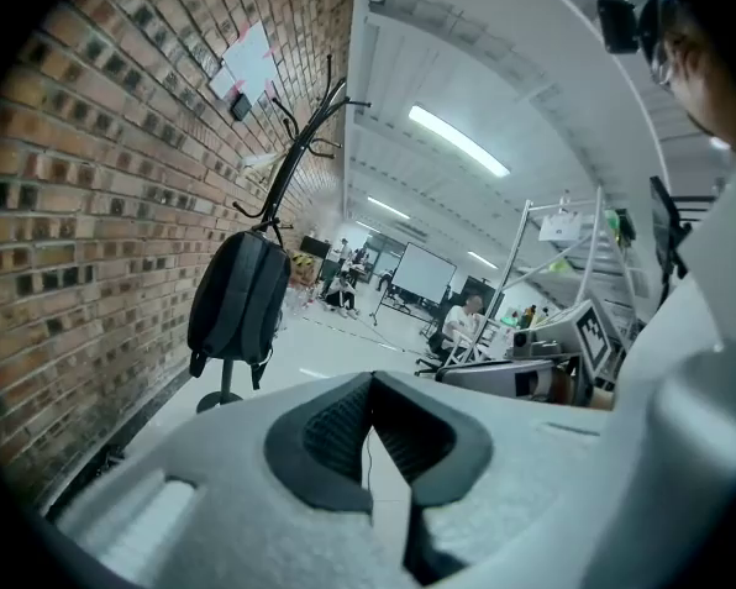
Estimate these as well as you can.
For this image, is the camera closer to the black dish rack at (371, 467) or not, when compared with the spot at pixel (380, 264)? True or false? I can't find the black dish rack in this picture.
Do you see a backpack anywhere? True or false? True.
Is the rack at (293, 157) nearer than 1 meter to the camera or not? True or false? True.
